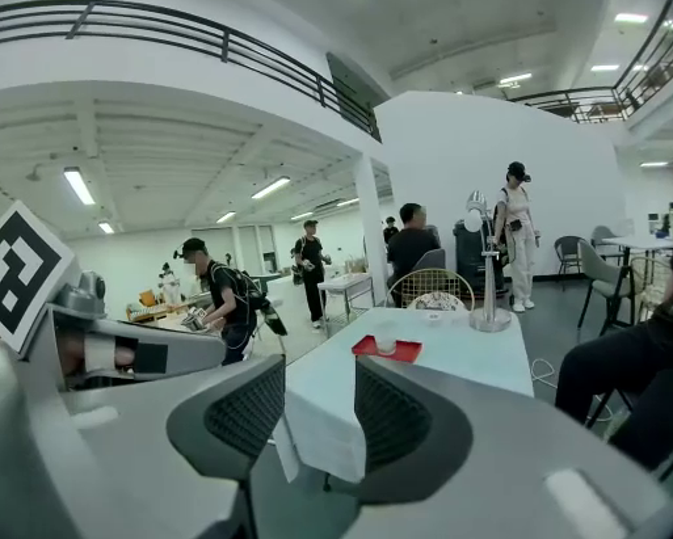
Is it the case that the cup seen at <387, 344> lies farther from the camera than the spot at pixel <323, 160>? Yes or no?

no

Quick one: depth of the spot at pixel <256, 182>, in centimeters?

around 378.8 centimeters

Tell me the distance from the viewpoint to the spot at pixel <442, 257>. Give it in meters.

around 1.718 meters

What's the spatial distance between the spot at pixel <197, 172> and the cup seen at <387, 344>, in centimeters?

around 373.0 centimeters

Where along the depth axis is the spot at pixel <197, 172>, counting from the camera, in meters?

around 2.666 meters

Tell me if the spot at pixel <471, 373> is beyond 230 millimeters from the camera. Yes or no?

yes

